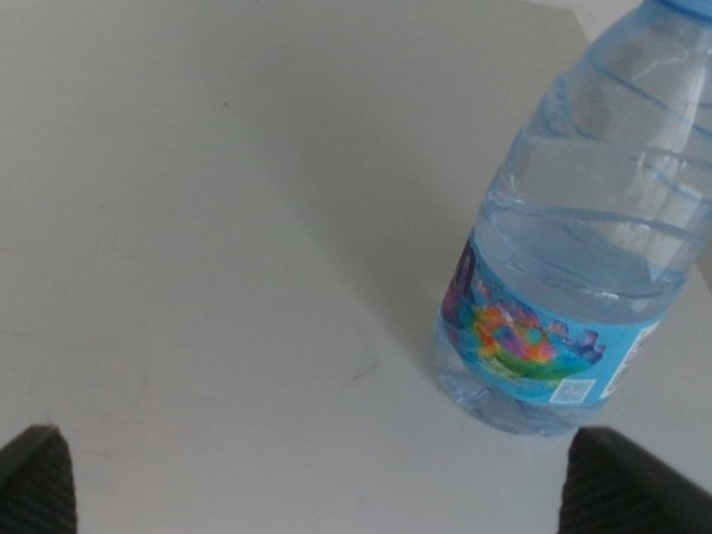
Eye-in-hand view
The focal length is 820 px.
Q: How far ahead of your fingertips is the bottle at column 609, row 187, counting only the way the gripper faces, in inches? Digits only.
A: 4.7
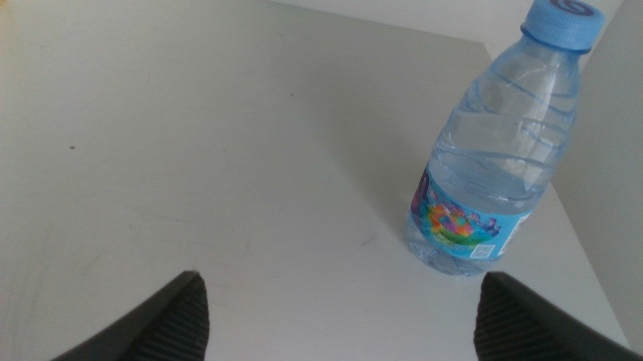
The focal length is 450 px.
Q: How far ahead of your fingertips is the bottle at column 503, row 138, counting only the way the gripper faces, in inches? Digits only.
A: 4.8
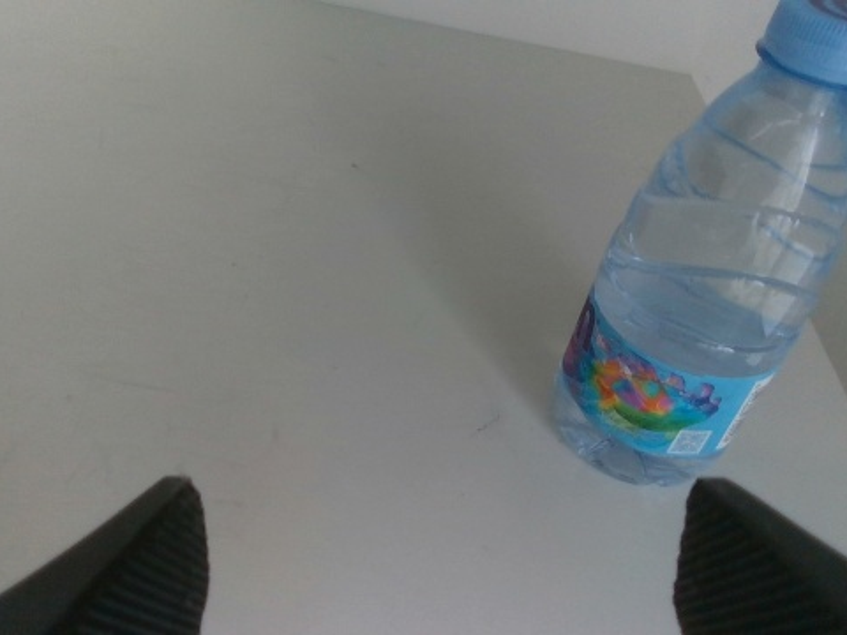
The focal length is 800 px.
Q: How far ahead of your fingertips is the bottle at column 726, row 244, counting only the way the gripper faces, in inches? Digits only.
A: 4.7
